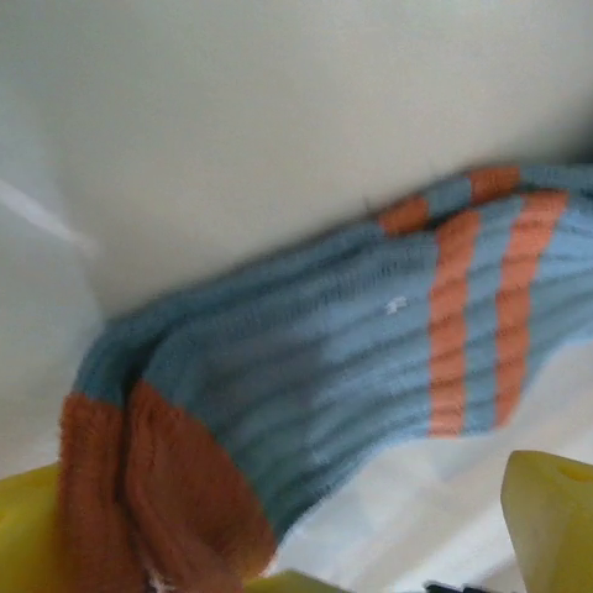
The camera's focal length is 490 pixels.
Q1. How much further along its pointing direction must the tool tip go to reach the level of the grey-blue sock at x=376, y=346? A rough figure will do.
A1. 3 cm.

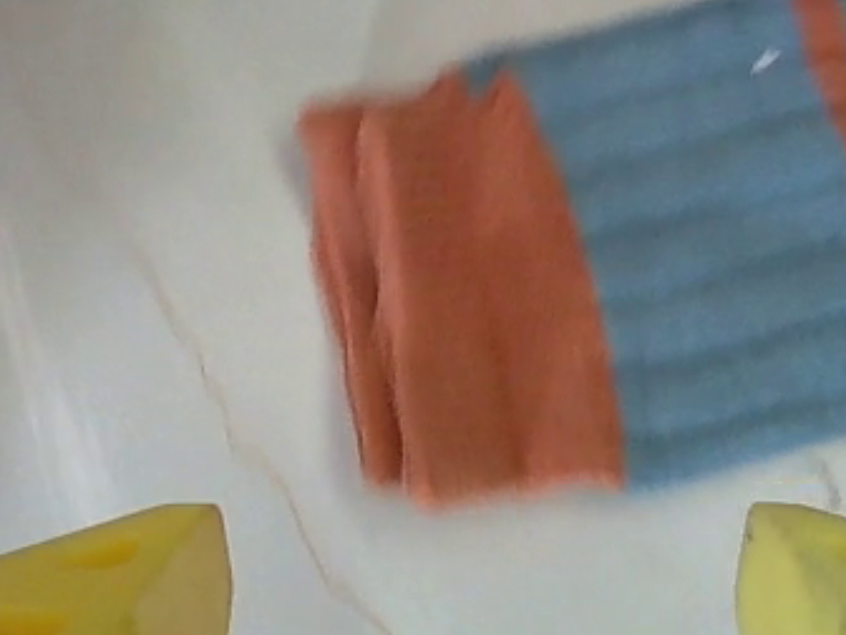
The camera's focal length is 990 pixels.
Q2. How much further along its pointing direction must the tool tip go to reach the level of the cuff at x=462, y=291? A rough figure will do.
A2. 9 cm.

